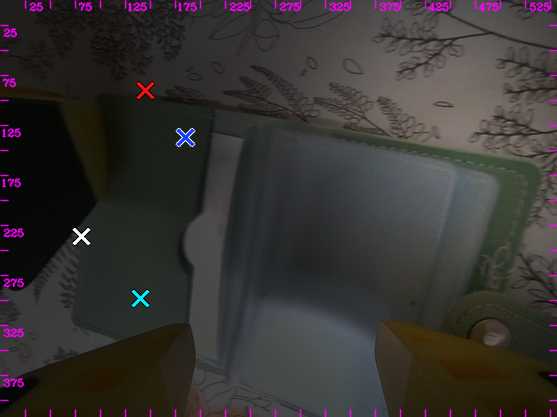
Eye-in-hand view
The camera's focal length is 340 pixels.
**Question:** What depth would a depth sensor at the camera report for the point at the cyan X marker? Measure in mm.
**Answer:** 152 mm.

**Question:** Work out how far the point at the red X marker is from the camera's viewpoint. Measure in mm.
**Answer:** 133 mm.

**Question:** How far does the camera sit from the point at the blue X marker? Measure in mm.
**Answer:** 130 mm.

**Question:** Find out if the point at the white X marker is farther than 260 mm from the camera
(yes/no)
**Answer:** No.

